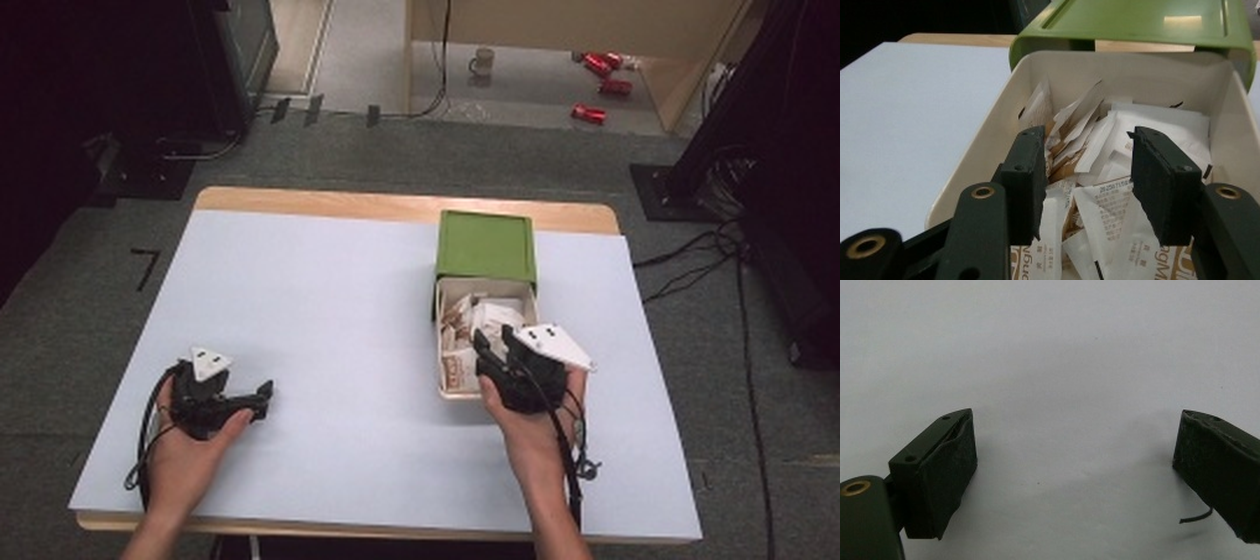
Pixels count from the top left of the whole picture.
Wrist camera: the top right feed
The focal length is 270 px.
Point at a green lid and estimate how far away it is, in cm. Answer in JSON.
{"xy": [1140, 14], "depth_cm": 19.2}
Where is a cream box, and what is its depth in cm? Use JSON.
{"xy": [985, 144], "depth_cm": 14.7}
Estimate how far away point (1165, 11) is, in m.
0.190
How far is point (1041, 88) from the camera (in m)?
0.194
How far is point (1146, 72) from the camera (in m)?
0.179
